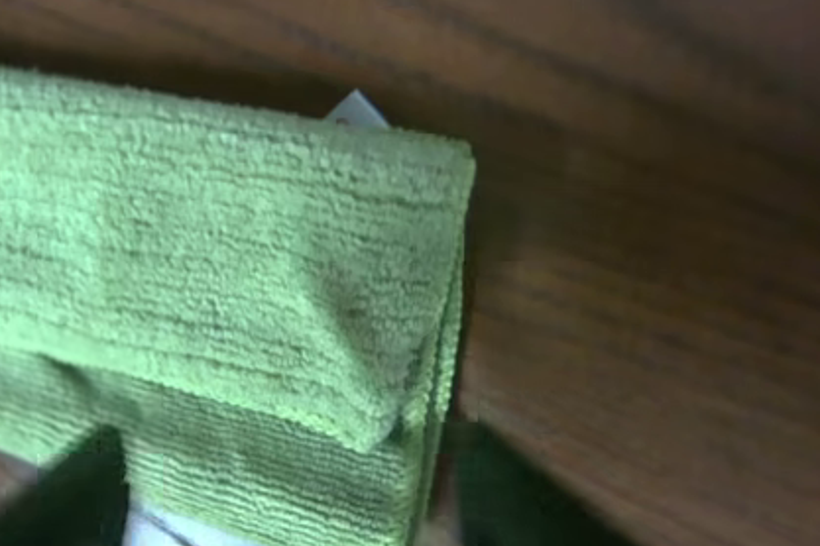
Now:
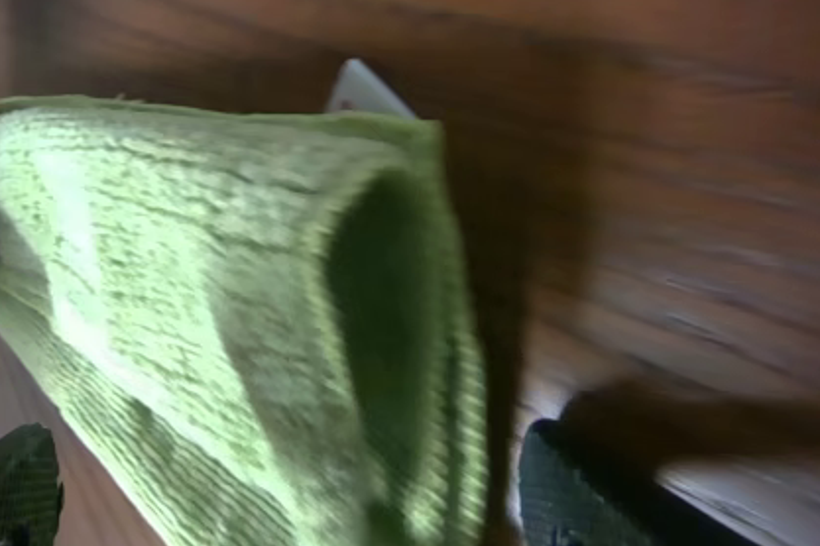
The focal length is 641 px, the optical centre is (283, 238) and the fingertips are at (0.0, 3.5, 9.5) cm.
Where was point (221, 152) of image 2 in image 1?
[334, 138]
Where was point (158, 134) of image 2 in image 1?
[230, 114]
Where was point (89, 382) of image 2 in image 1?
out of view
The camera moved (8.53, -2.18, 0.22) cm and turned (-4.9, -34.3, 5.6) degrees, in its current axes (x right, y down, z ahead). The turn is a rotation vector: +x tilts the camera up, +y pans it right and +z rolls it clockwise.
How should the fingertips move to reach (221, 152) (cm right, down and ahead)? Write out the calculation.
Match in image 1: (334, 138)
Lens distortion: small
Corrected for the turn = (334, 138) rotated by (4.9, 34.3, -5.6) degrees = (787, 14)
Disparity in x = 787 - 221 = 566 px
Pixels from centre = 787 - 283 = 504 px
Depth = (focal length * move right - pixels from centre * move ahead) / disparity = (641 * 8.53 - 504 * 0.22) / 566 = (5467.73 - 110.88) / 566 = 5356.85 / 566 = 9.5 cm
Right of the camera = (x - centre x) * depth / focal length = (221 - 283) * 9.5 / 641 = -0.9 cm
Down from the camera = (y - centre y) * depth / focal length = (152 - 238) * 9.5 / 641 = -1.3 cm
From the fingertips = (right, down, depth) - fingertips = (-0.9, -1.3, 9.5) - (0.0, 3.5, 9.5) = (-0.9, -4.8, 0.0) cm
Would the fingertips close on that exact spot? no
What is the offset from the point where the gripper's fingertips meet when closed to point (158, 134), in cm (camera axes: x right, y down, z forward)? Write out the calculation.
Match in image 1: (230, 114)
Lens distortion: small
Corrected for the turn = (230, 114) rotated by (4.9, 34.3, -5.6) degrees = (632, 18)
Disparity in x = 632 - 158 = 474 px
Pixels from centre = 632 - 283 = 349 px
Depth = (focal length * move right - pixels from centre * move ahead) / disparity = (641 * 8.53 - 349 * 0.22) / 474 = (5467.73 - 76.78) / 474 = 5390.95 / 474 = 11.4 cm
Right of the camera = (x - centre x) * depth / focal length = (158 - 283) * 11.4 / 641 = -2.2 cm
Down from the camera = (y - centre y) * depth / focal length = (134 - 238) * 11.4 / 641 = -1.8 cm
From the fingertips = (right, down, depth) - fingertips = (-2.2, -1.8, 11.4) - (0.0, 3.5, 9.5) = (-2.2, -5.3, 1.9) cm
Would the fingertips close on that exact spot? no
